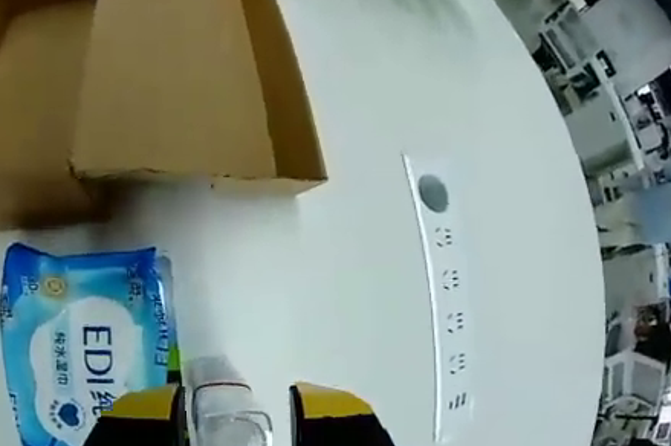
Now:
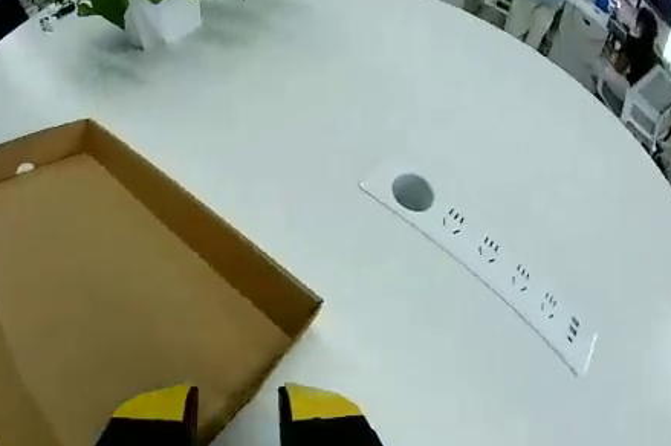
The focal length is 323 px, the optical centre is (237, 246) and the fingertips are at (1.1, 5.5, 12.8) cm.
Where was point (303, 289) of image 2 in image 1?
[322, 161]
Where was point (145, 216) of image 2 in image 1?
[248, 42]
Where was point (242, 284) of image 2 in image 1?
[274, 128]
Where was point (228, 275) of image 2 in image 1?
[274, 118]
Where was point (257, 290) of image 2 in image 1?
[287, 141]
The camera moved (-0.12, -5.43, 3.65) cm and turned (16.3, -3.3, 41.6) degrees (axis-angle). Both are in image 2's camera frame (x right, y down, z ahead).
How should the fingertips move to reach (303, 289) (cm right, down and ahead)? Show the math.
Match in image 1: (322, 161)
Lens distortion: too large to triangulate
Estimated depth ≈ 18.5 cm
Right of the camera = (x − centre x) × depth ÷ focal length = (303 − 237) × 18.5 ÷ 323 = 3.8 cm
Down from the camera = (y − centre y) × depth ÷ focal length = (289 − 246) × 18.5 ÷ 323 = 2.5 cm
From the fingertips = (right, down, depth) − fingertips = (3.8, 2.5, 18.5) − (1.1, 5.5, 12.8) = (2.7, -3.0, 5.7) cm
If I closed now, would that point be between the fingertips? no
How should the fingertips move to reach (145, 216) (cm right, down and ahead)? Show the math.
Match in image 1: (248, 42)
Lens distortion: too large to triangulate
Estimated depth ≈ 26.3 cm
Right of the camera ≈ -7.7 cm
Down from the camera ≈ -2.6 cm
From the fingertips = (right, down, depth) − fingertips = (-7.7, -2.6, 26.3) − (1.1, 5.5, 12.8) = (-8.8, -8.1, 13.5) cm
If I closed now, would that point be between the fingertips? no
